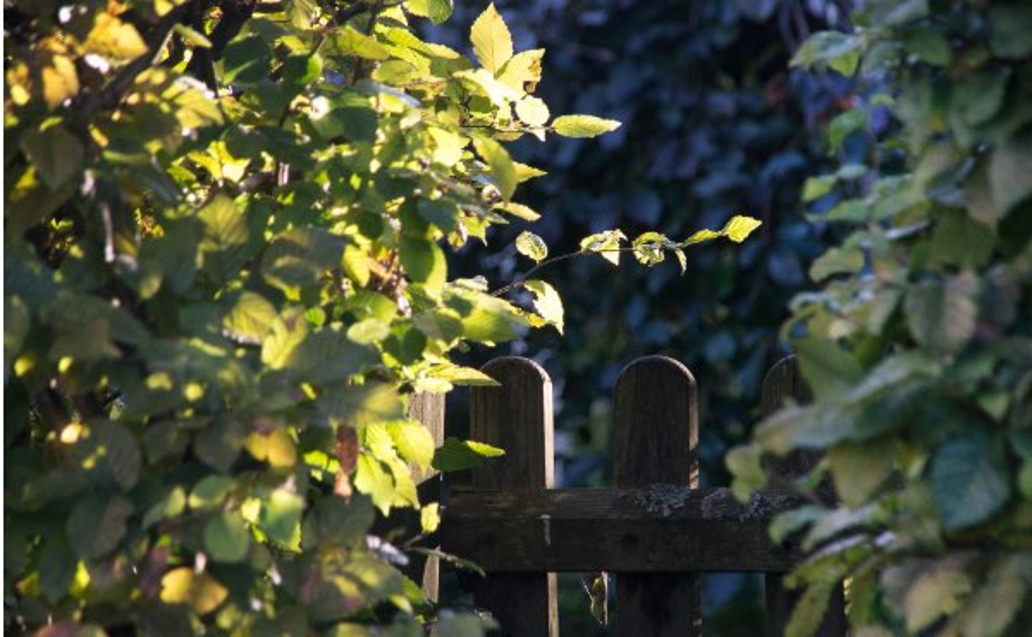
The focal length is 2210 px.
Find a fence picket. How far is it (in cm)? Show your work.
Pixel: (427, 486)
Edges: (427, 598), (429, 395)
Apparent size = sqrt((429 - 427)^2 + (598 - 395)^2) = 203 px
Physical size ≈ 22.0 cm
Distance from the camera = focal length * physical size / apparent size = 2210 * 22.0 / 203 = 239.5 cm
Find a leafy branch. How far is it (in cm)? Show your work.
Pixel: (616, 247)
Edges: (496, 291), (761, 222)
Apparent size = sqrt((761 - 496)^2 + (291 - 222)^2) = 274 px
Physical size ≈ 27.0 cm
Distance from the camera = focal length * physical size / apparent size = 2210 * 27.0 / 274 = 217.8 cm
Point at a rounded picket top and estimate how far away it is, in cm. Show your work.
Pixel: (656, 424)
Edges: (654, 482), (656, 357)
Apparent size = sqrt((656 - 654)^2 + (482 - 357)^2) = 125 px
Physical size ≈ 13.5 cm
Distance from the camera = focal length * physical size / apparent size = 2210 * 13.5 / 125 = 238.7 cm
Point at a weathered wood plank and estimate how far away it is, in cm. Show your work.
Pixel: (616, 531)
Edges: (441, 527), (792, 555)
Apparent size = sqrt((792 - 441)^2 + (555 - 527)^2) = 352 px
Physical size ≈ 37.5 cm
Distance from the camera = focal length * physical size / apparent size = 2210 * 37.5 / 352 = 235.4 cm
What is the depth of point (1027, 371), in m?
1.586
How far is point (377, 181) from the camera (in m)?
1.895
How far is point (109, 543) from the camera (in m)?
1.686
